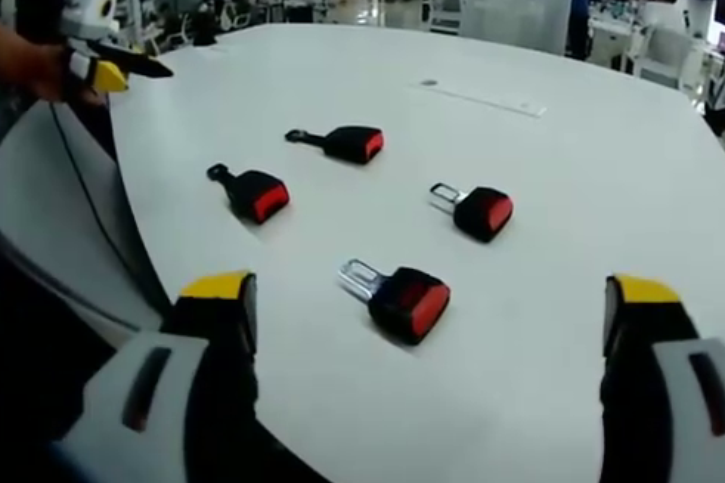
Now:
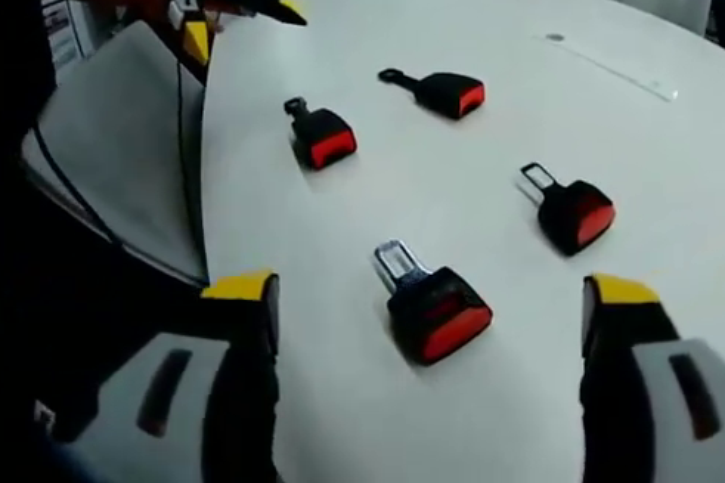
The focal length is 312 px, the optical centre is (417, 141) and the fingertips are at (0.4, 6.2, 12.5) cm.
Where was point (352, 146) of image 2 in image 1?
[286, 198]
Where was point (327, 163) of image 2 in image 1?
[267, 215]
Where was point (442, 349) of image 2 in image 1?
[425, 324]
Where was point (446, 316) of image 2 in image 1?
[416, 299]
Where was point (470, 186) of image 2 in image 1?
[392, 211]
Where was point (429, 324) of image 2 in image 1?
[406, 309]
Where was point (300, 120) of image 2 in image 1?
[230, 183]
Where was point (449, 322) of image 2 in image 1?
[420, 303]
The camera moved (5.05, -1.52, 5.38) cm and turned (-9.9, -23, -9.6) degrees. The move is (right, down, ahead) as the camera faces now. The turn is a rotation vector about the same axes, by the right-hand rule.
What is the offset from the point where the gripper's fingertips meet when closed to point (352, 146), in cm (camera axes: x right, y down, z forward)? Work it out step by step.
In image 1: (286, 198)
Lens distortion: too large to triangulate
Depth ≈ 29.6 cm
Right of the camera = (x - centre x) × depth / focal length = (352 - 417) × 29.6 / 312 = -6.2 cm
Down from the camera = (y - centre y) × depth / focal length = (146 - 141) × 29.6 / 312 = 0.5 cm
From the fingertips = (right, down, depth) - fingertips = (-6.2, 0.5, 29.6) - (0.4, 6.2, 12.5) = (-6.6, -5.7, 17.1) cm
If I closed now, would that point be between the fingertips? no
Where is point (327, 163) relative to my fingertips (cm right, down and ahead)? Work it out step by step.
In image 1: (267, 215)
Lens distortion: too large to triangulate
Depth ≈ 28.8 cm
Right of the camera ≈ -8.6 cm
Down from the camera ≈ 2.1 cm
From the fingertips = (right, down, depth) - fingertips = (-8.6, 2.1, 28.8) - (0.4, 6.2, 12.5) = (-9.0, -4.1, 16.3) cm
If I closed now, would that point be between the fingertips? no
